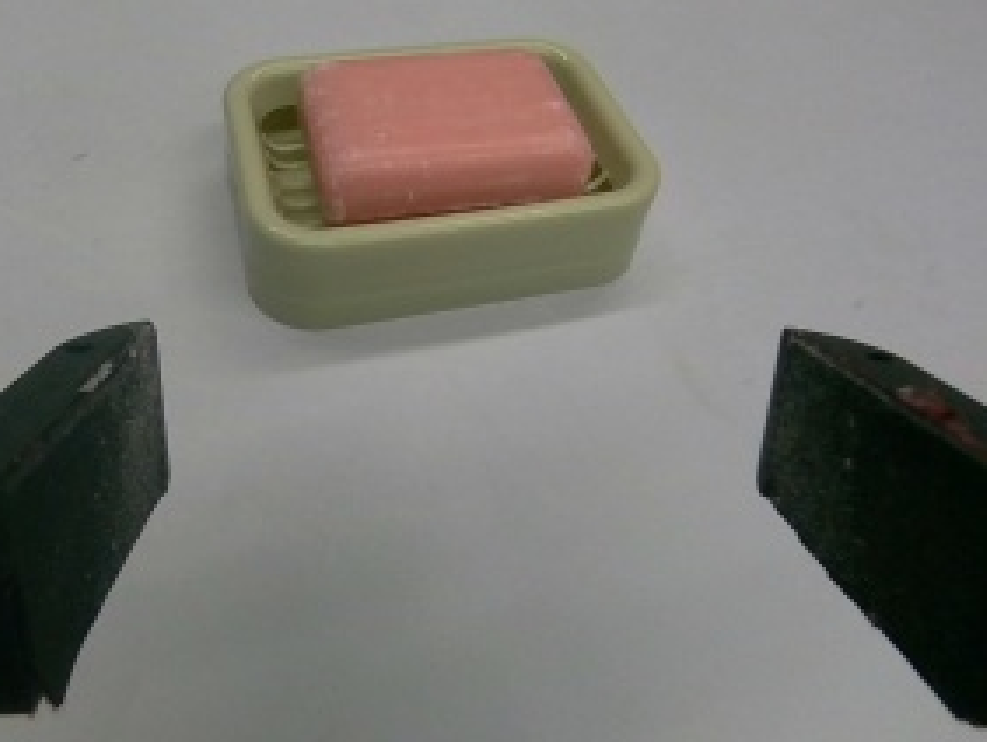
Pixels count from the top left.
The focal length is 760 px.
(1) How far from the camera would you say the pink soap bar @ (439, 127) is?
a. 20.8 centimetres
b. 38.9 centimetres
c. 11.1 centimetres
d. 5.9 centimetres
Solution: a
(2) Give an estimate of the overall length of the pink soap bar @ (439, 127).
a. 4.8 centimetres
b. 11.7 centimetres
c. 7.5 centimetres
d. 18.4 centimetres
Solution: c
